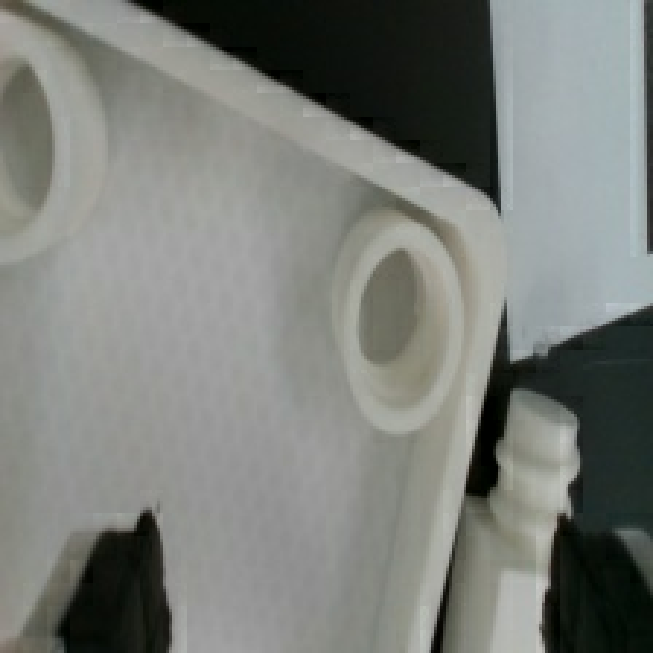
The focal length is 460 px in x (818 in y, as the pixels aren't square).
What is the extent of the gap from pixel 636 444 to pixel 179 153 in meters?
0.17

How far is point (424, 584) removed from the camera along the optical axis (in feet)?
0.47

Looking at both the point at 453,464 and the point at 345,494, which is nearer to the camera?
the point at 453,464

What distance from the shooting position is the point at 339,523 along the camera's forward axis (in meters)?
0.16

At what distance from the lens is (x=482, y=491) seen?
165mm

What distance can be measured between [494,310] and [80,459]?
0.13m

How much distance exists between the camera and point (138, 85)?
0.14 m

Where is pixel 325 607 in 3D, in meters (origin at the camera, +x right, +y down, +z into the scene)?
(-0.002, 0.057, 0.163)

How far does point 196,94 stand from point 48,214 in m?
0.04

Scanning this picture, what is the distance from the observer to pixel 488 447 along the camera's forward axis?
6.43 inches

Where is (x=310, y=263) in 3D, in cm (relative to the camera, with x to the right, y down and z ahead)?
(-0.7, -1.0, 14.9)

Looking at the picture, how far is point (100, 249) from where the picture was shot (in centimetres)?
14.2

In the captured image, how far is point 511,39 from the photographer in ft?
0.48

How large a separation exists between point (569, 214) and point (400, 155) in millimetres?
73

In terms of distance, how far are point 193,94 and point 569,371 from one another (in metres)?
0.14

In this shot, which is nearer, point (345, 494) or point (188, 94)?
point (188, 94)

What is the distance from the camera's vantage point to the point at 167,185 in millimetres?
142

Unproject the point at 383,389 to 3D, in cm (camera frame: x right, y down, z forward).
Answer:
(1.6, 1.1, 13.7)

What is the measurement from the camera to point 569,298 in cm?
16.1

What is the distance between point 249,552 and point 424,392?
2.74 inches
